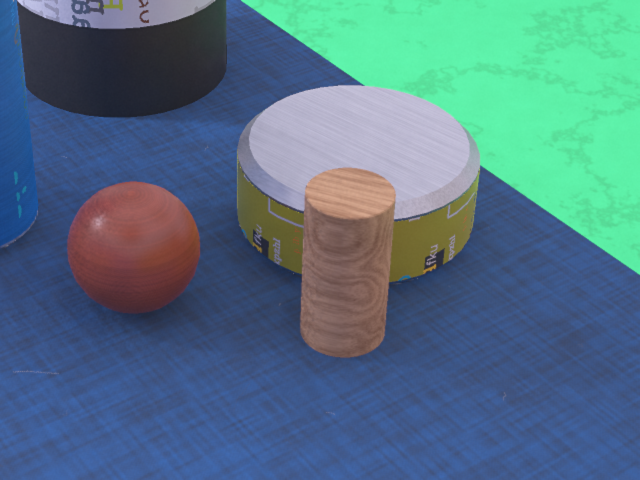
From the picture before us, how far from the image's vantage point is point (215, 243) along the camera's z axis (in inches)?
19.10

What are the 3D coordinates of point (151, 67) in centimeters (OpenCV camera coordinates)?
(-6.7, -6.8, 54.1)

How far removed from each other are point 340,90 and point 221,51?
8.4 cm

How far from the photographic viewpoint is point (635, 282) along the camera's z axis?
0.475 m

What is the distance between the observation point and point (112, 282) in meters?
0.428

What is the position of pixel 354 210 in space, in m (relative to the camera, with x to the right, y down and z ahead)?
(0.010, -0.009, 0.409)

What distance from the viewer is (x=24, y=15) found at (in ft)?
1.779

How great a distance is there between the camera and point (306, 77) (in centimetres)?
58.3

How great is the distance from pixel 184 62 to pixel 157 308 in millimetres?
140

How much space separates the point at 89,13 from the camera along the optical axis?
52.4 centimetres

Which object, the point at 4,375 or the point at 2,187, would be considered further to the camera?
the point at 2,187

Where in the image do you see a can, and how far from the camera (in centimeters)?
(369, 141), 47.7 centimeters

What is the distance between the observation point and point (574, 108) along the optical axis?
204.4cm

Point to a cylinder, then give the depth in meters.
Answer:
(346, 261), 0.415 meters

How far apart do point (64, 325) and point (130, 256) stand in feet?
0.130

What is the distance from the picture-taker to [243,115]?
1.824 feet

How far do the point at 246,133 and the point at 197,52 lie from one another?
0.272ft

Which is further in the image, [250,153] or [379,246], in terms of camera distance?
[250,153]

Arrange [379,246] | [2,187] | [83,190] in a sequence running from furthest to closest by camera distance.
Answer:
[83,190] → [2,187] → [379,246]
